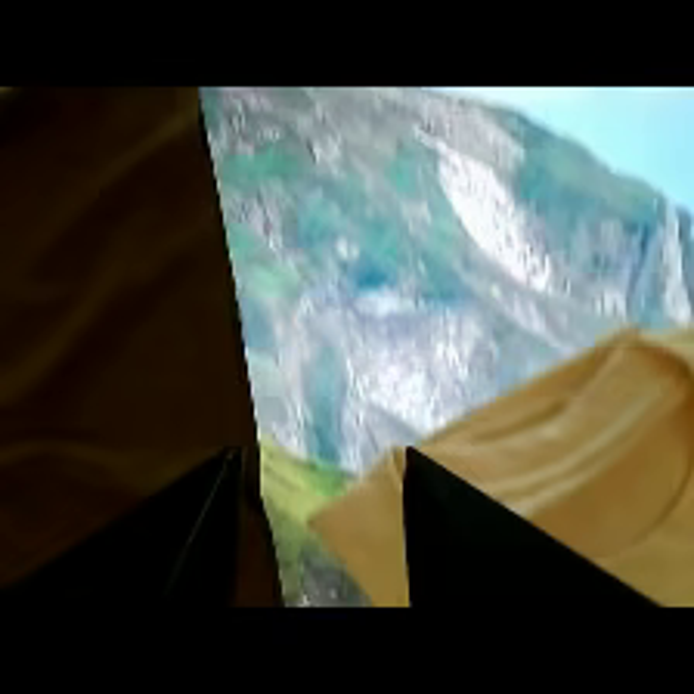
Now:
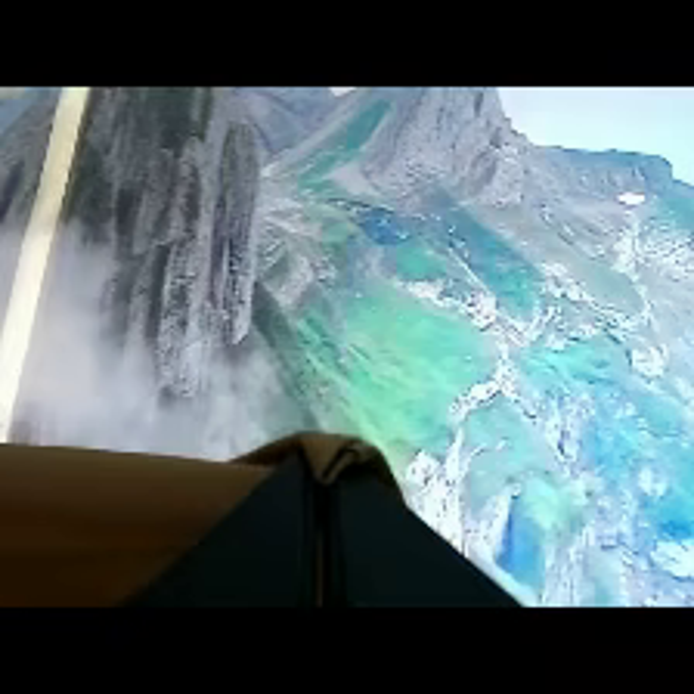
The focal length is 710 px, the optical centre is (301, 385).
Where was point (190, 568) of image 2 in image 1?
on the gripper
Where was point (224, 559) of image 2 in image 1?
on the gripper
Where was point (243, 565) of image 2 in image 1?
on the gripper
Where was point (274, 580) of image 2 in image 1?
on the gripper
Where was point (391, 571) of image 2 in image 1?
on the gripper
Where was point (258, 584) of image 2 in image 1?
on the gripper
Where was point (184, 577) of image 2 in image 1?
on the gripper
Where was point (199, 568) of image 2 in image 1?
on the gripper
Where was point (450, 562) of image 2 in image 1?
on the gripper
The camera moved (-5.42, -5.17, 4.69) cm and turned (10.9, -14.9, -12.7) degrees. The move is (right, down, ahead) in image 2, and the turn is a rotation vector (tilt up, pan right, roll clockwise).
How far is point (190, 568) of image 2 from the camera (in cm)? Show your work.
Same point in image 1: it moves with the camera, so can't triangulate
Depth by eye ≈ 10.6 cm
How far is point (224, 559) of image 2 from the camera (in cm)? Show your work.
Same point in image 1: it moves with the camera, so can't triangulate
Depth by eye ≈ 10.9 cm
